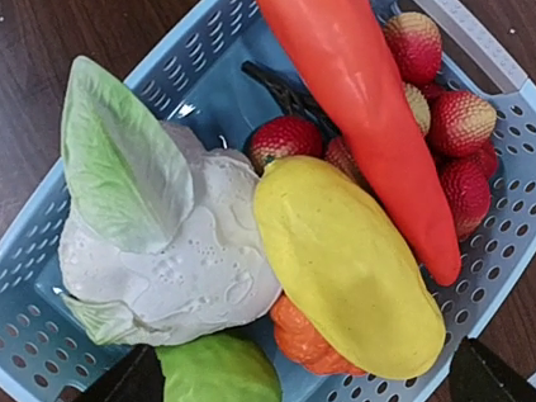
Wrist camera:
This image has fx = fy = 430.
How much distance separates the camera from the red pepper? 174 mm or so.
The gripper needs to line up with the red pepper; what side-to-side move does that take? 21 mm to the right.
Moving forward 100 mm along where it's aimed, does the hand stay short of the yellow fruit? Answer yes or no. No
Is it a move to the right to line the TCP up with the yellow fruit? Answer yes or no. Yes
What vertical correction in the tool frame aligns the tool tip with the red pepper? Nudge it 40 mm up.
